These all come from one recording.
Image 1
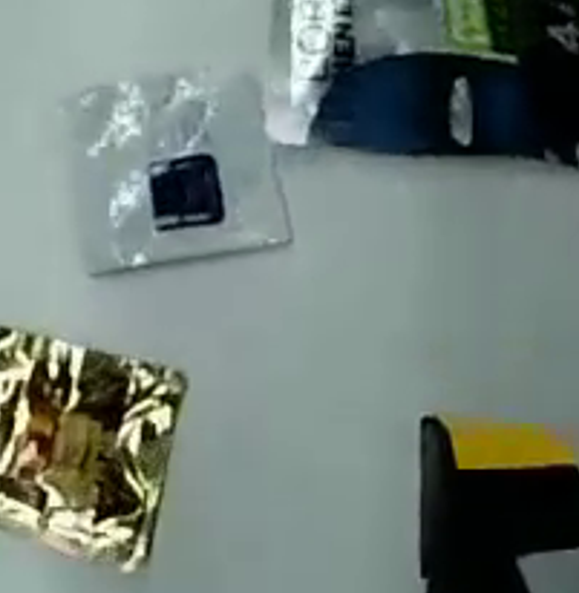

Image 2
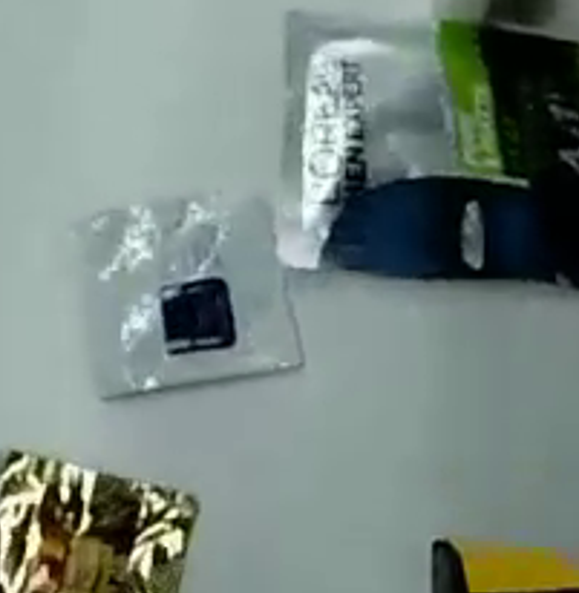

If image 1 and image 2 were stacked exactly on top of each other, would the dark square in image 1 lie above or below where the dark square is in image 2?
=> Above
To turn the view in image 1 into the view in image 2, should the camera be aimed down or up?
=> Up
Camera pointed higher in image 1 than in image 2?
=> No
